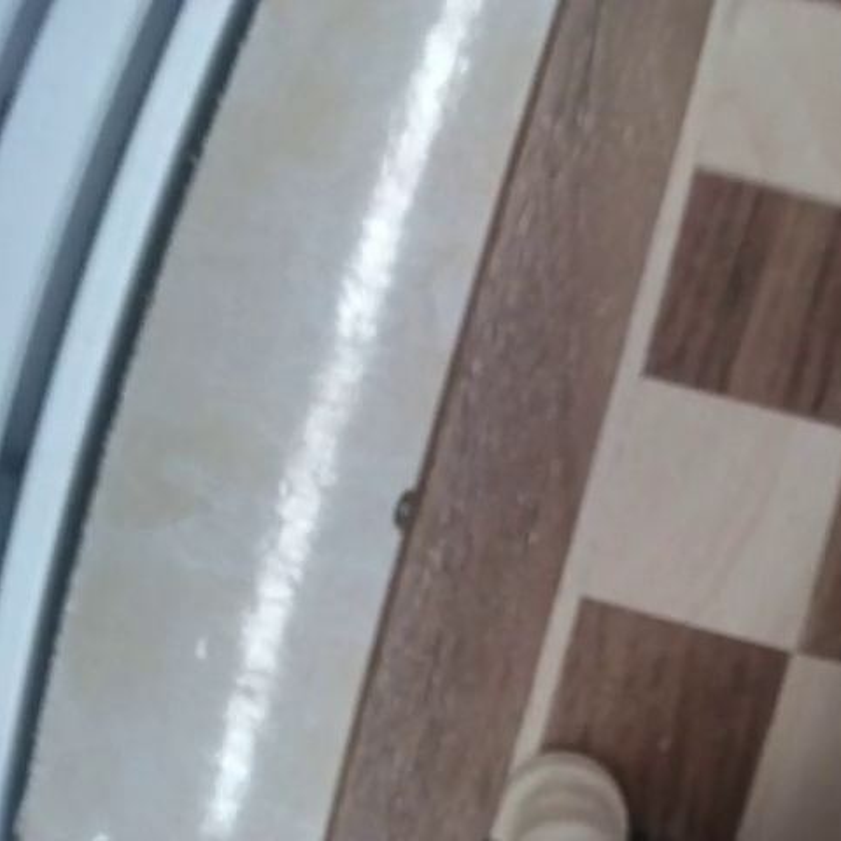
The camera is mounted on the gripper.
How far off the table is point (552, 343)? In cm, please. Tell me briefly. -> Relative to the table, the height of point (552, 343) is 2.5 centimetres.
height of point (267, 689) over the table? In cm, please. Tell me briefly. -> Measured up from the table, point (267, 689) is at 0.0 centimetres.
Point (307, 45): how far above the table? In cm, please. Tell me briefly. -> Measured up from the table, point (307, 45) is at 0.0 centimetres.
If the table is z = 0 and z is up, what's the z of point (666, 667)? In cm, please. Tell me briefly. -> Point (666, 667) is 2.5 centimetres above the table.
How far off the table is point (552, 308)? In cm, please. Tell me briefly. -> Relative to the table, the height of point (552, 308) is 2.5 centimetres.
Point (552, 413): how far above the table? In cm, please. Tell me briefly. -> Measured up from the table, point (552, 413) is at 2.5 centimetres.
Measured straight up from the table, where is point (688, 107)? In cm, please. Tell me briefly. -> Relative to the table, the height of point (688, 107) is 2.5 centimetres.
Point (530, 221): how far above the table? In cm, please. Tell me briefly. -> Point (530, 221) is 2.4 centimetres above the table.
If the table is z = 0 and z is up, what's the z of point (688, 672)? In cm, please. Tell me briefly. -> Relative to the table, the height of point (688, 672) is 2.5 centimetres.
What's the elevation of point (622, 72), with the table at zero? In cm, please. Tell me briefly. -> Measured up from the table, point (622, 72) is at 2.5 centimetres.
